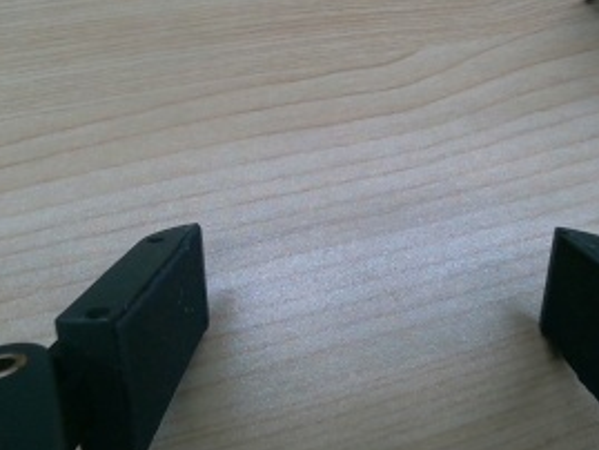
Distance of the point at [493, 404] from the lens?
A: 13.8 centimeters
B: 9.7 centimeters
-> B
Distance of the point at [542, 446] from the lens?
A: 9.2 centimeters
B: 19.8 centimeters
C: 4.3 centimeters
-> A
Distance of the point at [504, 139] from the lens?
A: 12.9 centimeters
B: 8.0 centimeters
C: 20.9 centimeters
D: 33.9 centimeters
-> A
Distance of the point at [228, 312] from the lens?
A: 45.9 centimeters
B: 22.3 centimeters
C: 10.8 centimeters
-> C
